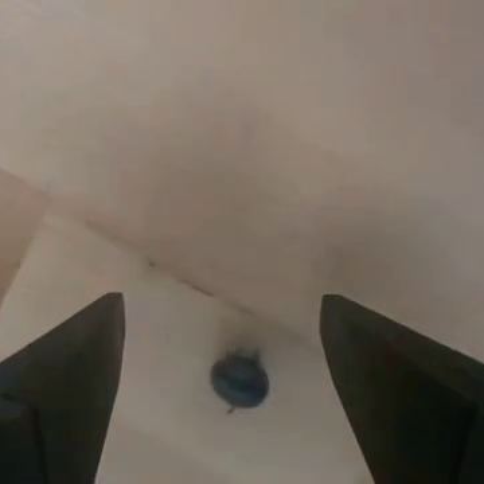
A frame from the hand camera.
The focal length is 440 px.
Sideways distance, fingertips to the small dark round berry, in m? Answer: 0.003 meters right.
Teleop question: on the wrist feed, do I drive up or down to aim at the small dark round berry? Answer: Down.
